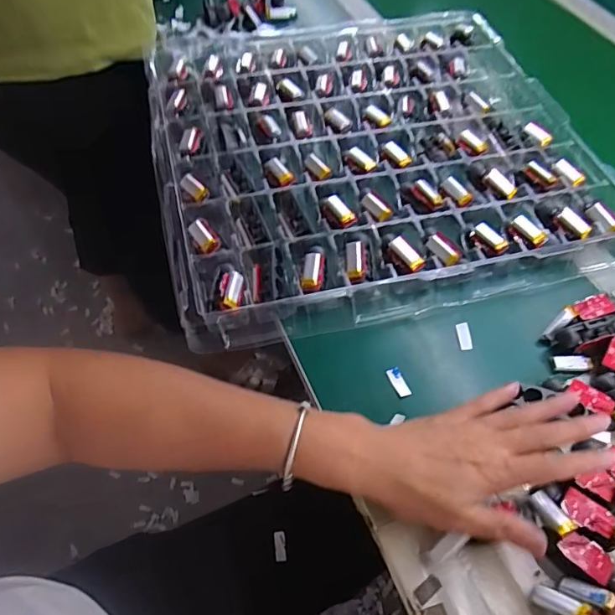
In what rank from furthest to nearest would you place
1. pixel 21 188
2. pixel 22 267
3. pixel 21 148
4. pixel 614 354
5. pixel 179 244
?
pixel 21 188 → pixel 22 267 → pixel 21 148 → pixel 179 244 → pixel 614 354

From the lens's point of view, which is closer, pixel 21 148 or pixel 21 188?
pixel 21 148

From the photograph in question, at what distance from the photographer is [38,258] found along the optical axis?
151.0 cm

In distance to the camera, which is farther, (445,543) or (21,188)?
(21,188)

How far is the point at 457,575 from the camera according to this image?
318 millimetres

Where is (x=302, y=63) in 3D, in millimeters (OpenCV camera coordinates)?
(-5, -303, 664)

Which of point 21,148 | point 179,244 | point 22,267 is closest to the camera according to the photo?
point 179,244

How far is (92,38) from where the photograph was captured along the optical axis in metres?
0.659

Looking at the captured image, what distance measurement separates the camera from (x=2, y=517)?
1043 mm

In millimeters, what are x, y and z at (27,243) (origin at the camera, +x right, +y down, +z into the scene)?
(-811, -178, 1532)

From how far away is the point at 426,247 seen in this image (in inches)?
18.88

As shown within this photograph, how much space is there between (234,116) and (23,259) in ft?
3.796

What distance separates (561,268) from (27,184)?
1.610 metres

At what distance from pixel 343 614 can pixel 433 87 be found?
2.988 feet

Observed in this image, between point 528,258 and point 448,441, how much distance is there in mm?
219

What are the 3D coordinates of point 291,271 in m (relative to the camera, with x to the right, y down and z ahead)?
(-0.014, -0.033, 0.481)

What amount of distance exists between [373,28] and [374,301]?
0.443 meters

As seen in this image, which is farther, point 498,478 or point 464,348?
point 464,348

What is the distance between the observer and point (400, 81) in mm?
643

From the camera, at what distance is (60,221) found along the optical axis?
1.575 m

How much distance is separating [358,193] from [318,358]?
0.631 feet

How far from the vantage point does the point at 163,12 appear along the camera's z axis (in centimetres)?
80.4

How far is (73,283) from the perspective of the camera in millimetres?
1460
